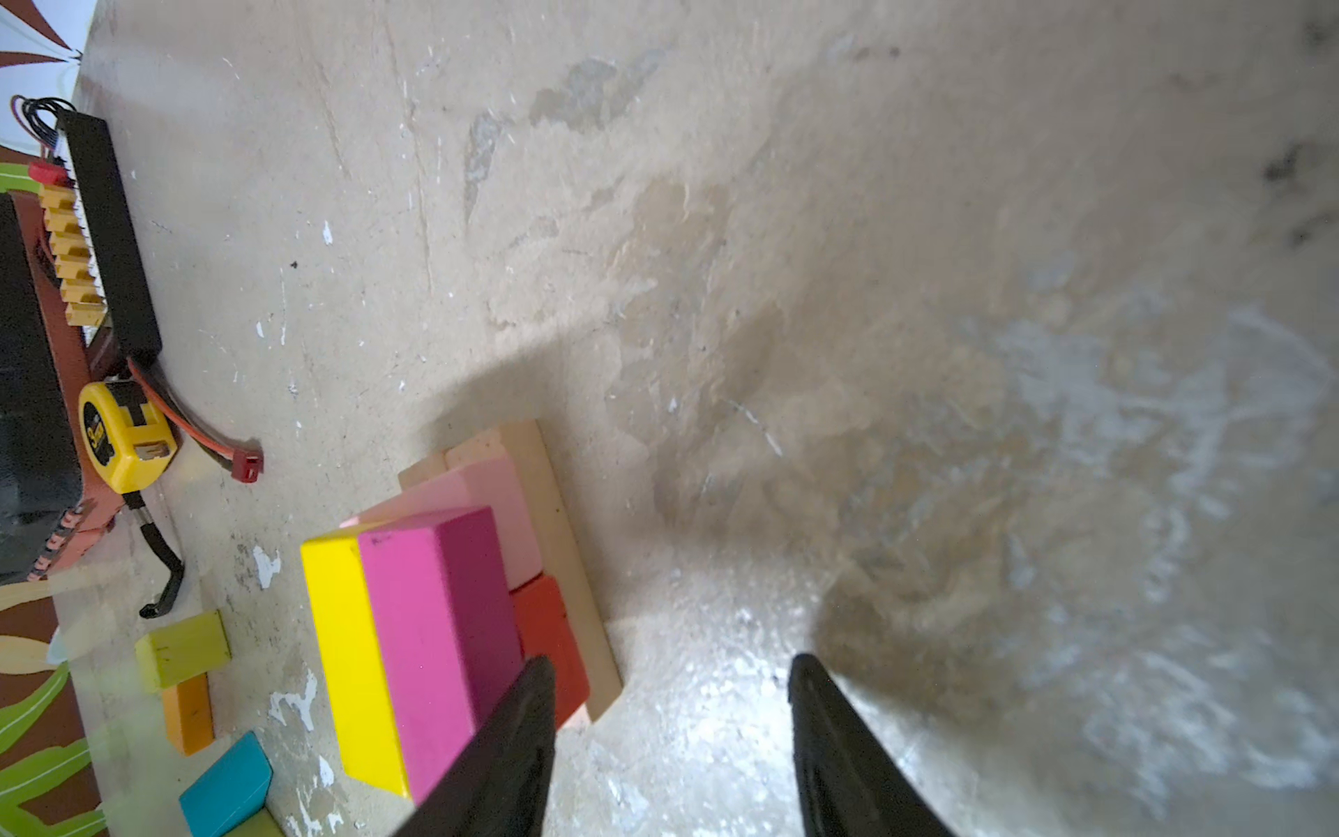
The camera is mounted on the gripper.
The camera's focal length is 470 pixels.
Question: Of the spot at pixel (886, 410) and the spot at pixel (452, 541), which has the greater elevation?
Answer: spot at pixel (452, 541)

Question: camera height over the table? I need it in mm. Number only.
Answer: 99

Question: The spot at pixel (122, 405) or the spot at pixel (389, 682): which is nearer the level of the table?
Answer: spot at pixel (122, 405)

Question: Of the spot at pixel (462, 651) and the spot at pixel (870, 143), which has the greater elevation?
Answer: spot at pixel (462, 651)

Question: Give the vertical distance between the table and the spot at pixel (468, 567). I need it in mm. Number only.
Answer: 38

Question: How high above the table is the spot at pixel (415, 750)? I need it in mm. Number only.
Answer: 44

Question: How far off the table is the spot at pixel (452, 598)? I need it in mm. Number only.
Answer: 43

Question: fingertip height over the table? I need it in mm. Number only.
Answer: 23

